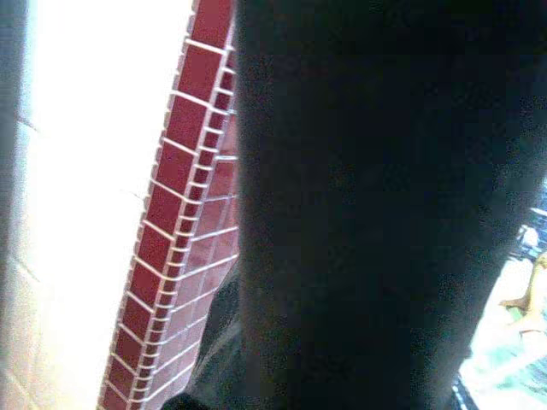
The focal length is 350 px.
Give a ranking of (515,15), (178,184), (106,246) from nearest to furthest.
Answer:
(515,15) < (178,184) < (106,246)

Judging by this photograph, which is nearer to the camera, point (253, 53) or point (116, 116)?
point (253, 53)

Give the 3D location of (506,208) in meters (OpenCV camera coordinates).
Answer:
(0.051, 0.002, 0.076)

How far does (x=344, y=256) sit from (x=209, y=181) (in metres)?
0.271

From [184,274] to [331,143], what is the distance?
331mm

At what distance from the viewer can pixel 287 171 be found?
2.99 inches

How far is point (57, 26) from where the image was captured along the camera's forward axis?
1.382 feet

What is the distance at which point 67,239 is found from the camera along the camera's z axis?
471mm

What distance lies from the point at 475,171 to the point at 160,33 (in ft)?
1.112

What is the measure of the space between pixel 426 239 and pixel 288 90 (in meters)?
0.044

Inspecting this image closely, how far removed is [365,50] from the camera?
0.232 ft

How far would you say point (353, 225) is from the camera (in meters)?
0.075

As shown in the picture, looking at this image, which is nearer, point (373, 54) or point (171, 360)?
point (373, 54)

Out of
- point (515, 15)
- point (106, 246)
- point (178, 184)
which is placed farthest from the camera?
point (106, 246)

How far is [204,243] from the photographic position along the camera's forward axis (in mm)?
379

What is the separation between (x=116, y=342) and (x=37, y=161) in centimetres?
27.6

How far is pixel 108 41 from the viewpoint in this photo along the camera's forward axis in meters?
0.376

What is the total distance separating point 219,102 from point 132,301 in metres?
0.252

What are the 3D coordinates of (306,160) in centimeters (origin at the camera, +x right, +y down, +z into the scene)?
(0.7, -0.9, 7.5)

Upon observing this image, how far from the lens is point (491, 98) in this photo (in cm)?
6.9

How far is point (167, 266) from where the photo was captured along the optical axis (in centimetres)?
36.1

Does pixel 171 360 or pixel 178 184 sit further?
pixel 171 360

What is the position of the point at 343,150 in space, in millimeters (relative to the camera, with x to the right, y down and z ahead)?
(15, -10, 73)
